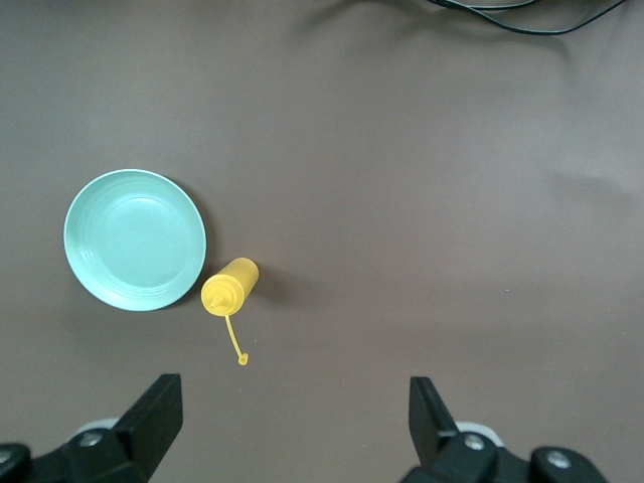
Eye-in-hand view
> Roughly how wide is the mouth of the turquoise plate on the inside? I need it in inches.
7.4
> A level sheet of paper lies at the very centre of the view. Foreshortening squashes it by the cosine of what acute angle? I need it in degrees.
7
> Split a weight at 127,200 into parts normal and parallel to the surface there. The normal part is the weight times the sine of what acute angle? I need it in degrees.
84
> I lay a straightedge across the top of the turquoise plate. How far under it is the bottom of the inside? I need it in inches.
0.7
